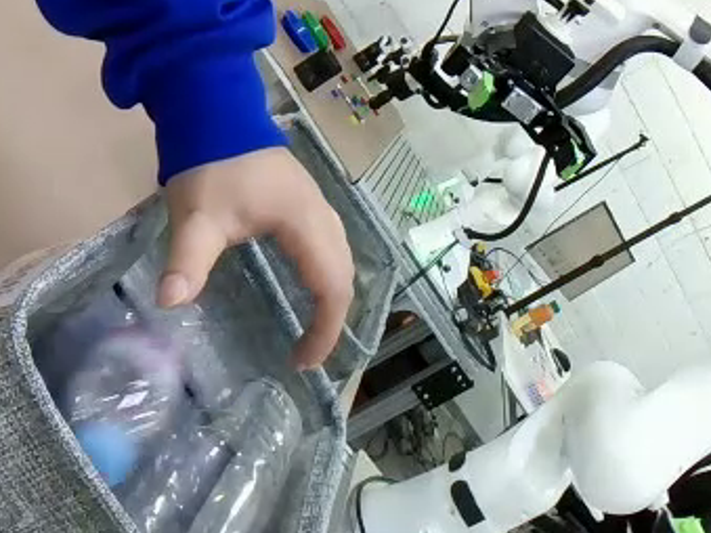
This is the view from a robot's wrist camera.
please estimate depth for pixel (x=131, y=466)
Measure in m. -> 0.446 meters
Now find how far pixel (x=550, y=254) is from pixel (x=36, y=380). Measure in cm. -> 246.5 centimeters
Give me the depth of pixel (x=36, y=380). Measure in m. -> 0.264 meters
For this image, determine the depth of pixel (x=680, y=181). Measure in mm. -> 3190 millimeters
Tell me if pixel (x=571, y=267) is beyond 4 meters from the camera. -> no
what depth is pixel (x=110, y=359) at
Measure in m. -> 0.482 meters
